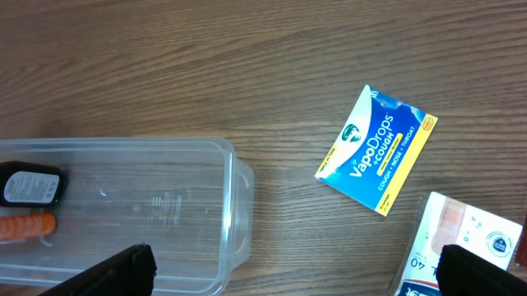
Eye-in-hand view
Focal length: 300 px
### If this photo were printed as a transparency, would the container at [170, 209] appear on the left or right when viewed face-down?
right

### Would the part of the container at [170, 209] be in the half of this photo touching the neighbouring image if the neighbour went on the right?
no

